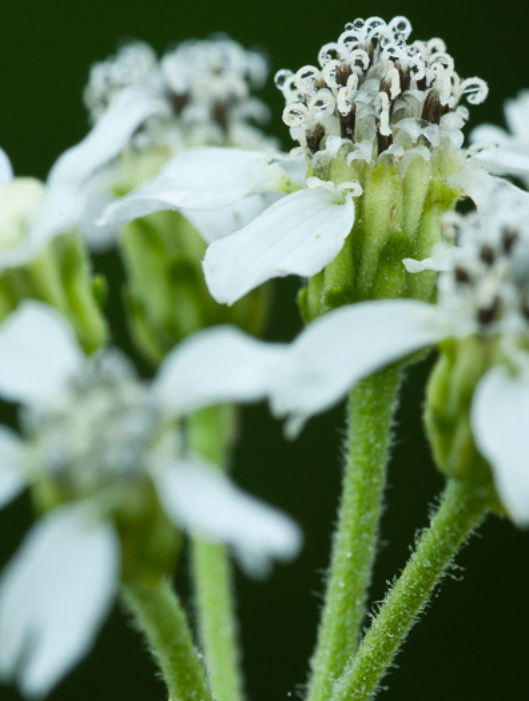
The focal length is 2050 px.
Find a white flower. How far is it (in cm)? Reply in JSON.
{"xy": [338, 151], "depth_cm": 6.5}
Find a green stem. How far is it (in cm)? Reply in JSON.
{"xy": [356, 526], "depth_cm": 6.4}
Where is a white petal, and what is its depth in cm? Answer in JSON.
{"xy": [195, 183], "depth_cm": 6.6}
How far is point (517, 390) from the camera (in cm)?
5.5
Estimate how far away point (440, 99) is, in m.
0.07
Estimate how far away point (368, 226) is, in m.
0.06
